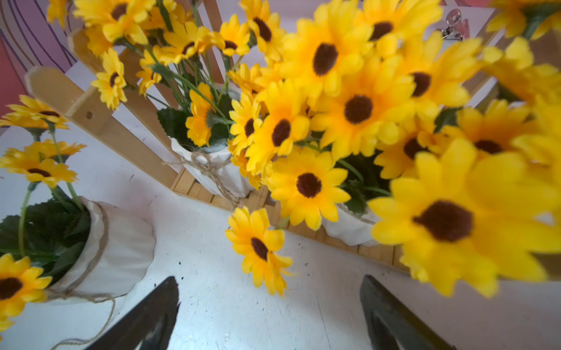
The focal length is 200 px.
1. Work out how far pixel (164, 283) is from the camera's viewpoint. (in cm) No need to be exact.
~9cm.
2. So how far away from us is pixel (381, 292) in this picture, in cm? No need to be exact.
~8cm.
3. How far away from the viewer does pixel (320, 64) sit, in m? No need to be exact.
~0.08m.
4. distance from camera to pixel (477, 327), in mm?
~174mm.
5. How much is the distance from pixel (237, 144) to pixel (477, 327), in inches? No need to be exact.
~10in.
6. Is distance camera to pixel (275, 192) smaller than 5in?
Yes.
